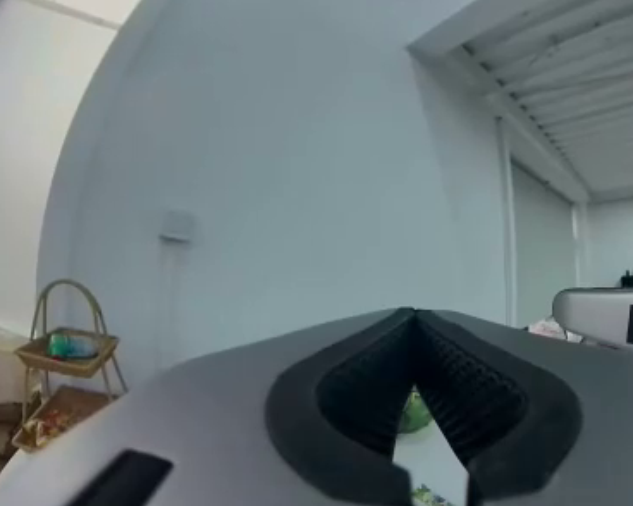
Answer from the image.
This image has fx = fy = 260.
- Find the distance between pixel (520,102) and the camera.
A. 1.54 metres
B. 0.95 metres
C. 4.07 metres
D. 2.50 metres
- A
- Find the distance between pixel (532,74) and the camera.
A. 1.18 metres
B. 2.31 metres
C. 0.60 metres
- A
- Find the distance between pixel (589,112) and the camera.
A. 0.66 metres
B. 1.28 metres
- B
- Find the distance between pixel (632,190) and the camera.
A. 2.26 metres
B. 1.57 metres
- A
